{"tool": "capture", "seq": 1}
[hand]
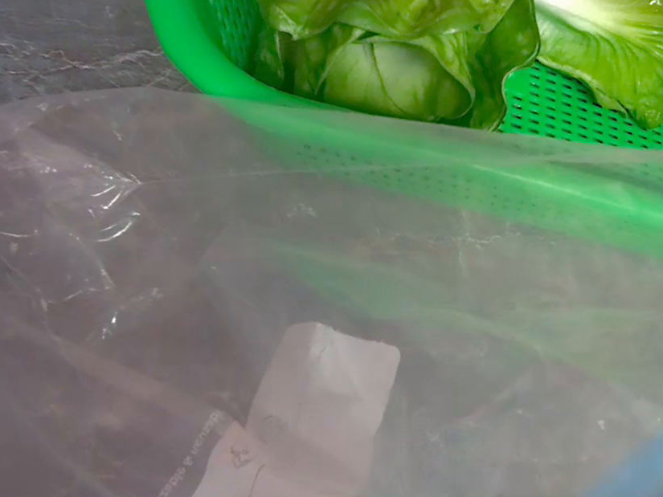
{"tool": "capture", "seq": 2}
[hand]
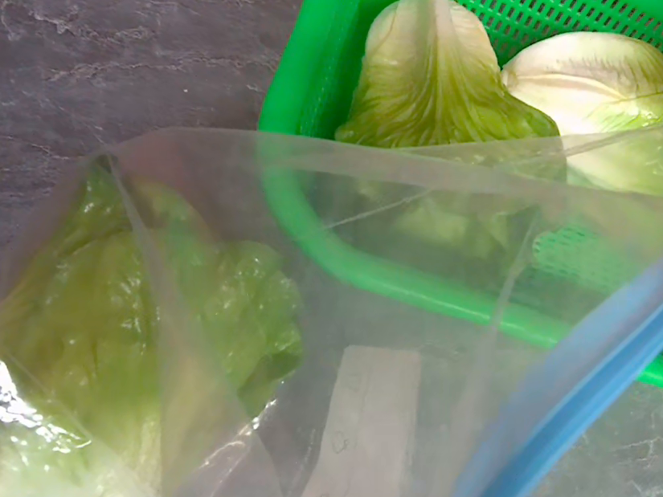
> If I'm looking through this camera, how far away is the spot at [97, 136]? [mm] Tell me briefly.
About 348 millimeters.
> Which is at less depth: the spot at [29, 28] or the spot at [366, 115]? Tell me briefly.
Going with the spot at [366, 115].
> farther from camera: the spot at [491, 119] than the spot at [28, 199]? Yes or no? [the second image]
No
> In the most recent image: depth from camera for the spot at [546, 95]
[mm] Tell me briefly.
321 millimeters or so.
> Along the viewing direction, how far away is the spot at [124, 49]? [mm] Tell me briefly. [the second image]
Somewhere near 370 millimeters.
